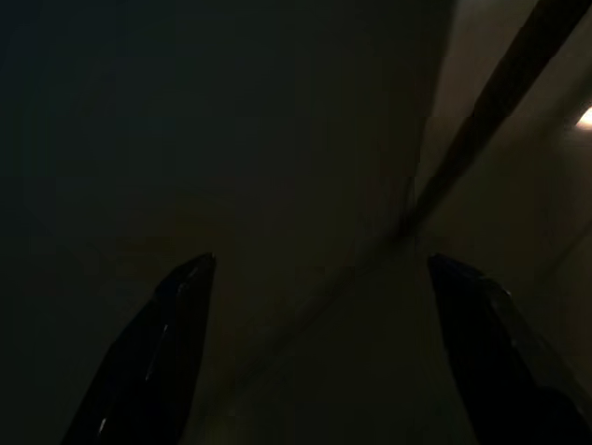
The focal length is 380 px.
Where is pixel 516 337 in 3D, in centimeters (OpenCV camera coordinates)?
(4.2, 2.2, 7.1)

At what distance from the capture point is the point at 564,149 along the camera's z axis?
846mm

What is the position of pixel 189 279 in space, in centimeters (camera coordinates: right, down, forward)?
(-2.6, 1.4, 9.1)

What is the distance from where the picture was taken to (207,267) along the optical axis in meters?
0.11

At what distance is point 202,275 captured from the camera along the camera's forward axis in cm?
10.2

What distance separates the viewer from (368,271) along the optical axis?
0.79 meters

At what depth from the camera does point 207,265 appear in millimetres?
109

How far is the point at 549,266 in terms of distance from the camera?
2.732 ft

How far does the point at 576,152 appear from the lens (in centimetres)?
85.0

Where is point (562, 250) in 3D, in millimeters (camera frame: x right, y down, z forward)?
(604, 63, 841)

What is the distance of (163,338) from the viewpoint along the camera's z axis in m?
0.07

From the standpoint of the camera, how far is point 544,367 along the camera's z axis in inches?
2.59
